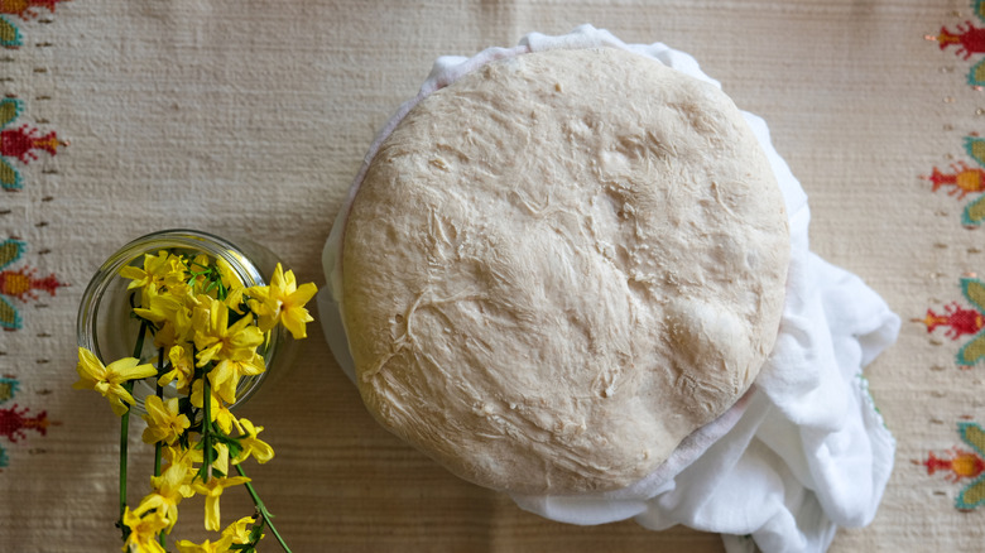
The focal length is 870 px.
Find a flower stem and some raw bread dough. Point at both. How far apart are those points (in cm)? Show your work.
Flower stem: pixel (126, 429), depth ~ 37.5 cm
Raw bread dough: pixel (562, 268), depth ~ 41.0 cm
Gap in the image plane ~ 20.4 cm
Depth gap = 41.0 - 37.5 = 3.5 cm
Distance = sqrt(gap in the image plane**2 + depth gap**2) = sqrt(20.4**2 + 3.5**2) = 20.7 cm
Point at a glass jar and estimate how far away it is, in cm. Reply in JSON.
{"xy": [124, 330], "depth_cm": 43.6}
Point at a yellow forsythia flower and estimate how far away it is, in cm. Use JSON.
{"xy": [110, 378], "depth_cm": 36.5}
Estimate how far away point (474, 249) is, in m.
0.407
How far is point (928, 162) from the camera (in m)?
0.600
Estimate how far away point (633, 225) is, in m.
0.418
